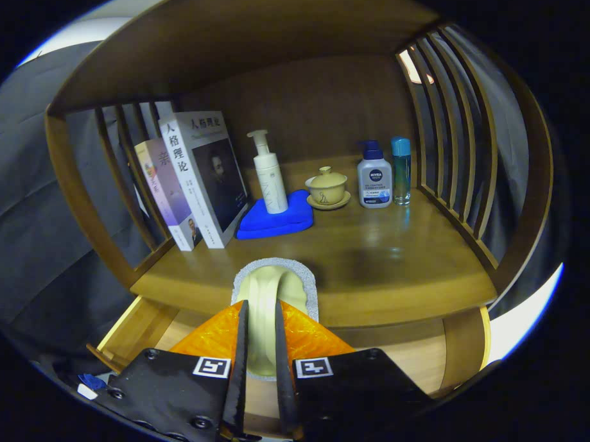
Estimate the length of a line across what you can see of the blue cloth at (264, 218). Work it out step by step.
Physical size ~ 13.7 cm
Opposite edges: (239, 225), (311, 207)
Apparent size = sqrt((311 - 239)**2 + (225 - 207)**2) = 74 px
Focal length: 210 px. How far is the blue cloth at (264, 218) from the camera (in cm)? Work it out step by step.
Depth = focal length * physical size / apparent size = 210 * 13.7 / 74 = 38.9 cm
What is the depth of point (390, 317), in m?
0.158
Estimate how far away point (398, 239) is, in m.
0.263
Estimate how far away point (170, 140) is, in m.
0.276
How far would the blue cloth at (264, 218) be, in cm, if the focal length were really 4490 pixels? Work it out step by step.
Depth = focal length * physical size / apparent size = 4490 * 13.7 / 74 = 831.3 cm
